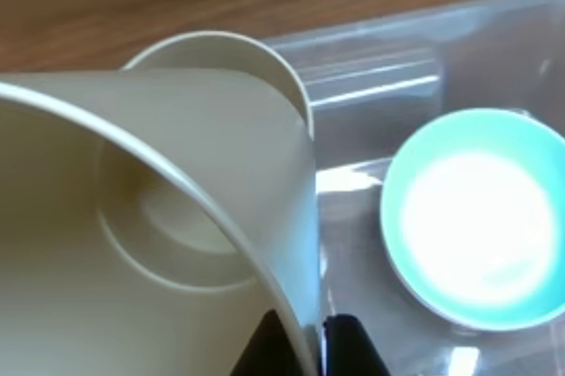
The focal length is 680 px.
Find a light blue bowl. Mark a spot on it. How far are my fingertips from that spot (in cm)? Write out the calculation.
Where the fingertips would meet: pixel (311, 341), depth ≈ 9.5 cm
Light blue bowl: pixel (493, 210), depth ≈ 40.9 cm
Ahead = object depth - fingertip depth = 40.9 - 9.5 = 31.4 cm
Right of the fingertips ≈ 10.7 cm
Down from the fingertips ≈ 3.2 cm
Distance = sqrt(ahead^2 + right^2 + down^2) = sqrt(31.4^2 + 10.7^2 + 3.2^2) = 33.3 cm
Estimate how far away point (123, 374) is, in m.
0.142
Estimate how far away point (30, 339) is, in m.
0.134
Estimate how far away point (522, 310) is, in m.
0.366
